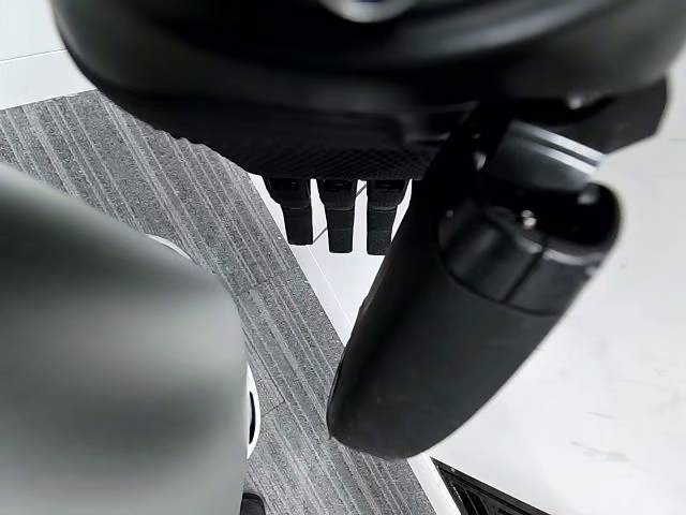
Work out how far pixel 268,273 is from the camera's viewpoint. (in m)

0.612 m

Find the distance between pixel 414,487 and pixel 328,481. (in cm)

18.4 cm

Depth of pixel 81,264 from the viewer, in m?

0.100 m

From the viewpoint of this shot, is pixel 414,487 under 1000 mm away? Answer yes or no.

yes

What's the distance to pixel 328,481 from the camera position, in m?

0.578 m

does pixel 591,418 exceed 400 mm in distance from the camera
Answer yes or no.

no

